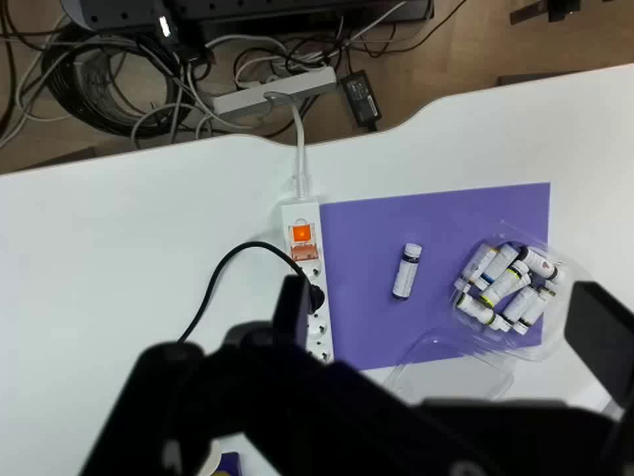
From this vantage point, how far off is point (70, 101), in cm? 148.3 centimetres
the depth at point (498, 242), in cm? 67.3 centimetres
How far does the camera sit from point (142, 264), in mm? 636 millimetres
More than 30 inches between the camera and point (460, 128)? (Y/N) N
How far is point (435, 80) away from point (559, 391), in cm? 111.2 centimetres
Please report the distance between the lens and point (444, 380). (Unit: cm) 73.4 centimetres
